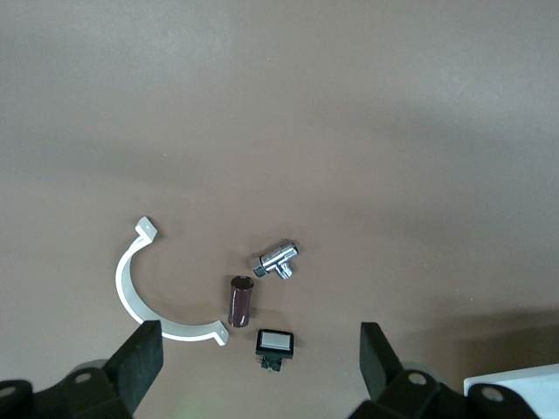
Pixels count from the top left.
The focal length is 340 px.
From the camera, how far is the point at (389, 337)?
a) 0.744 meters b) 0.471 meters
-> b) 0.471 meters
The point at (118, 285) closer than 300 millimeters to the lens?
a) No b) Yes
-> a) No
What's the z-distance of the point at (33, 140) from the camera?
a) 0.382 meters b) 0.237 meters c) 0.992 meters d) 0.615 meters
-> a) 0.382 meters
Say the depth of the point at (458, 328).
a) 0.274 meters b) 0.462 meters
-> b) 0.462 meters
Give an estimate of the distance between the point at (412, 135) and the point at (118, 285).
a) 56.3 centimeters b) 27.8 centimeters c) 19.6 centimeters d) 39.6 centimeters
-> d) 39.6 centimeters
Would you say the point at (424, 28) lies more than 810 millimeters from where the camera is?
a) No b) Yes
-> a) No
